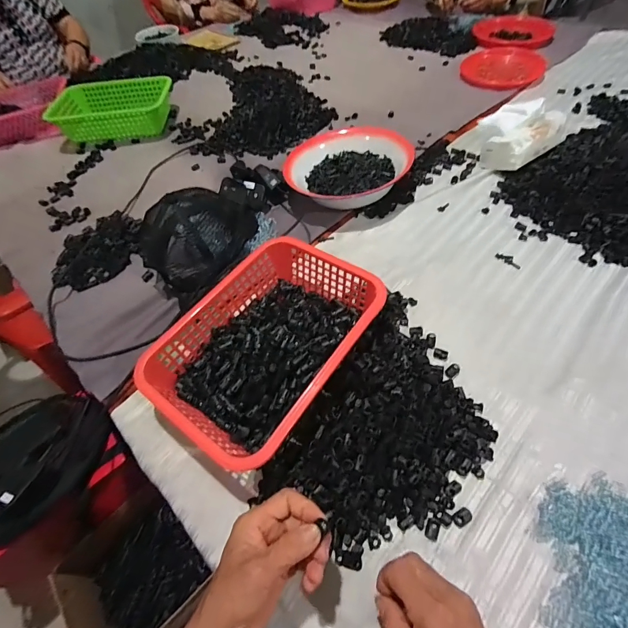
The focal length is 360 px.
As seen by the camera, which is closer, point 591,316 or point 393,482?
point 393,482

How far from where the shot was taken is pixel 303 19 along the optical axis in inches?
55.91

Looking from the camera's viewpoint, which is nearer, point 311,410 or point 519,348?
point 311,410

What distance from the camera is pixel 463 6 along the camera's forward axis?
119.4 cm

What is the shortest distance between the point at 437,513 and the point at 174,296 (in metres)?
0.495

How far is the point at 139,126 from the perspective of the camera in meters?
0.936

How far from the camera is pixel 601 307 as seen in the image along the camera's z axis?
0.522 meters

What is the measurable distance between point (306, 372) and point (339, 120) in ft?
2.422

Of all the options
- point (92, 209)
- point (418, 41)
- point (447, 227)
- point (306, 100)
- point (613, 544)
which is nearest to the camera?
point (613, 544)

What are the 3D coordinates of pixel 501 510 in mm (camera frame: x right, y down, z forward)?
(207, 215, 390)

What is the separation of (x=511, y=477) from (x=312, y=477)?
0.748 feet

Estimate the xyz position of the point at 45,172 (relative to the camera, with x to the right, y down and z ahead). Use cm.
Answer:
(-62.8, -33.4, 86.8)

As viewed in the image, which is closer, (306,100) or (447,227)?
(447,227)

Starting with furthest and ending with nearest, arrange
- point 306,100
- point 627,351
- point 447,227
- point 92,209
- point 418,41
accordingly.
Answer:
1. point 418,41
2. point 306,100
3. point 92,209
4. point 447,227
5. point 627,351

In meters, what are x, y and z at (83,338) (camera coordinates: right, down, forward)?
(-0.358, 0.038, 0.579)

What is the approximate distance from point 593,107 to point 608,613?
101.8 cm

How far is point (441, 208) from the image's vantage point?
2.254 feet

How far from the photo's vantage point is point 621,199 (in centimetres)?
58.6

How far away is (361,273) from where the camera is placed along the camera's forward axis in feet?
1.658

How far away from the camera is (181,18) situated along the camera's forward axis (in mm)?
1545

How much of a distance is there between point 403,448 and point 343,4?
1792 mm

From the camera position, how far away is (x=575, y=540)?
1.194ft

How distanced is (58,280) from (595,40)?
5.285 ft
